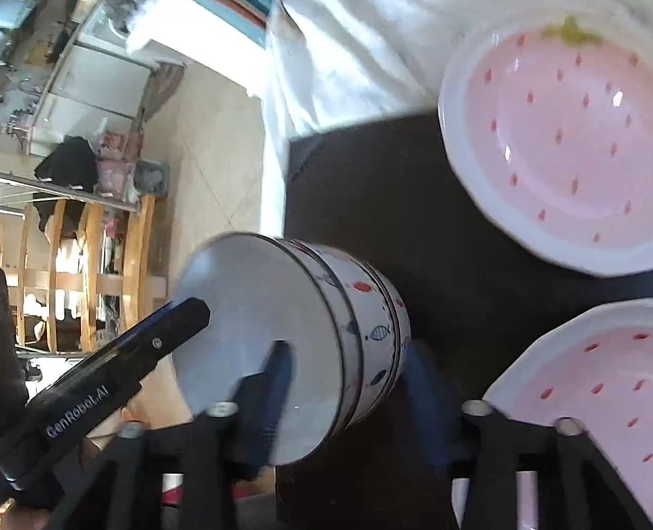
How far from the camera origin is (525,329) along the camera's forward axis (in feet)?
0.54

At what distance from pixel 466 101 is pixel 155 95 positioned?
94.98 inches

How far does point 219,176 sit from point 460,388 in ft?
3.79

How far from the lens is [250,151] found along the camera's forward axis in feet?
3.41

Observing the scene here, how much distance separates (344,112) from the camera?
0.850ft

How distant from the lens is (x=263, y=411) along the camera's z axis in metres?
0.08

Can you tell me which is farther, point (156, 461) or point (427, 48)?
point (427, 48)

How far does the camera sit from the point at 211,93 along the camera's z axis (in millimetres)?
1297

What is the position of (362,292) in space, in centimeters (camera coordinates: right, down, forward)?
(1.6, 1.2, 14.2)

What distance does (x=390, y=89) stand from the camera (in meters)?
0.23

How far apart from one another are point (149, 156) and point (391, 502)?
2025 millimetres

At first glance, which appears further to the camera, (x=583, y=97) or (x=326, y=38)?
(x=326, y=38)

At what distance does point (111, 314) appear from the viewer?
159.6 centimetres

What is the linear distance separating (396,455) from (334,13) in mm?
425

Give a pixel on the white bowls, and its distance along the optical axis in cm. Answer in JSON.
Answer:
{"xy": [362, 333], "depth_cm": 12.8}

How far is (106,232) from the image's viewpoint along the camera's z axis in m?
1.66

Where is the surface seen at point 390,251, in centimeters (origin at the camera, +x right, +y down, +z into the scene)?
(4.5, -1.0, 22.4)
